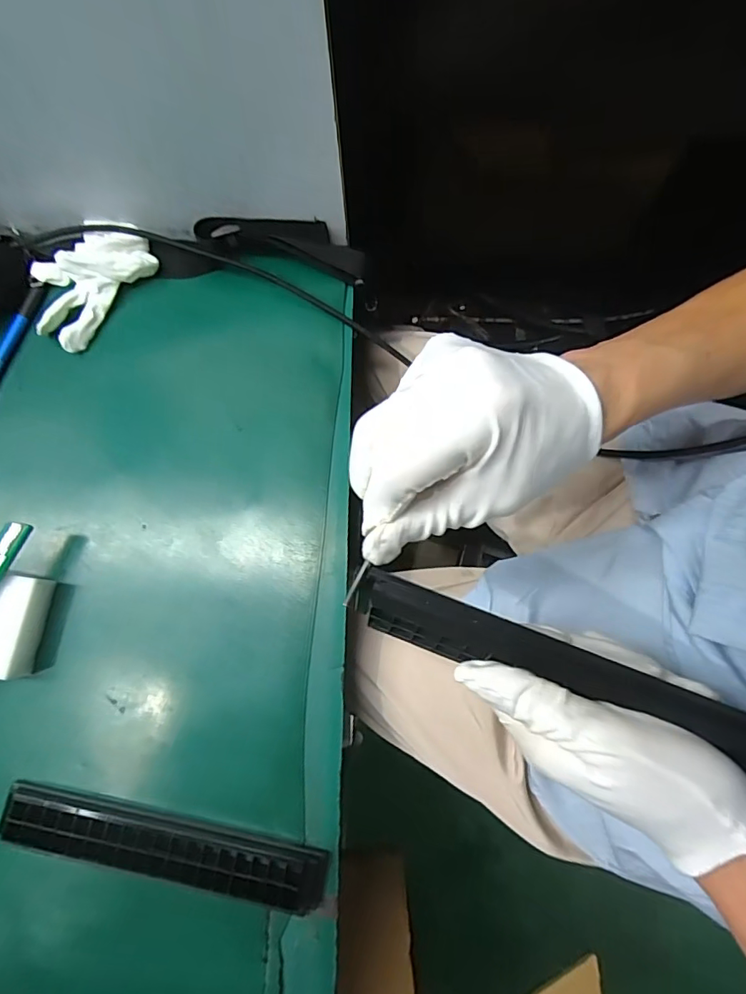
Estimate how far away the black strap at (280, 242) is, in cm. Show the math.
Opposite edges: (194, 224), (365, 271)
Physical span ≈ 15.4 cm
Apparent span = √((365 − 194)² + (271 − 224)²) = 177 px
Focal length ≈ 500 px
Distance = focal length × physical span ÷ apparent span = 500 × 15.4 ÷ 177 = 43.5 cm
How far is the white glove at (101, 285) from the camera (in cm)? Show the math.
Opposite edges: (130, 234), (38, 335)
Physical span ≈ 11.9 cm
Apparent span = √((130 − 38)² + (335 − 234)²) = 137 px
Distance = focal length × physical span ÷ apparent span = 500 × 11.9 ÷ 137 = 43.4 cm
